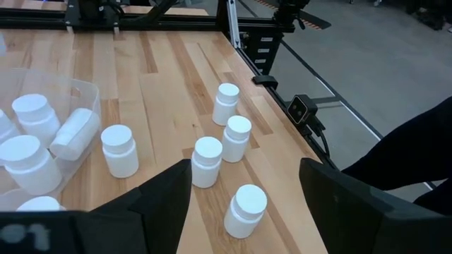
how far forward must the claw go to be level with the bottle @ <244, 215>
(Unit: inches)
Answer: 4.1 in.
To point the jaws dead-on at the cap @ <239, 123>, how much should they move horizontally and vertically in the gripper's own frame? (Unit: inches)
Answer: 0.2 in to the right; 2.0 in down.
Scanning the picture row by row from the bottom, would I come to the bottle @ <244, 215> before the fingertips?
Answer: Yes.
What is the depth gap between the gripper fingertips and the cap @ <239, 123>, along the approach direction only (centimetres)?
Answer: 22.1 cm.
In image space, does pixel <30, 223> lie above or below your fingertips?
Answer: Below.
